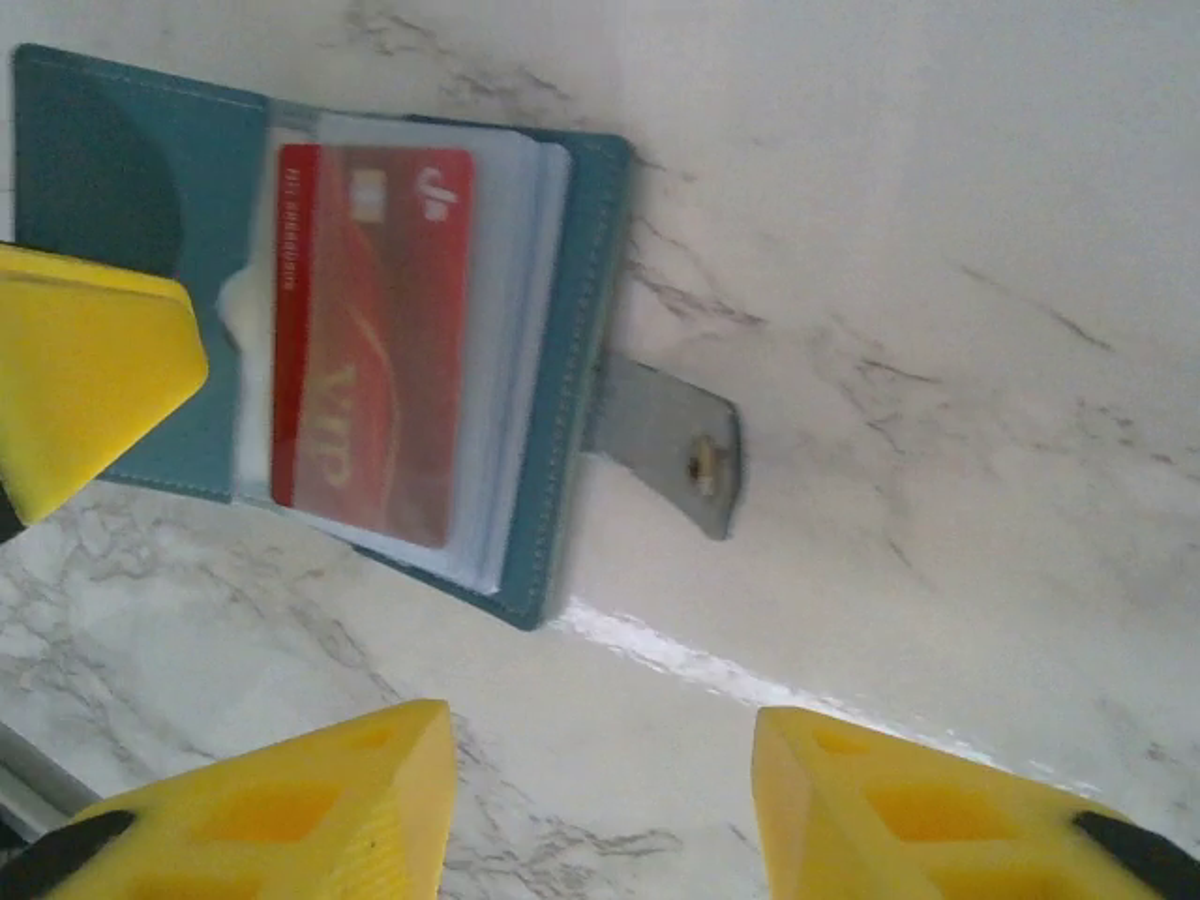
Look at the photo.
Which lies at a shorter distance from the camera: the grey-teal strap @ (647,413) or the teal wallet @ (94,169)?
grey-teal strap
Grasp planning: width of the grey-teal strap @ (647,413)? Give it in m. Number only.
0.022
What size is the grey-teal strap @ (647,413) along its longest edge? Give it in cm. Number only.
3.4
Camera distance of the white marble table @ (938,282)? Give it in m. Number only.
0.121
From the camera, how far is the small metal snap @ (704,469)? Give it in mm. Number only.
143
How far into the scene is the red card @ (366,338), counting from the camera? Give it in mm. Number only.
164
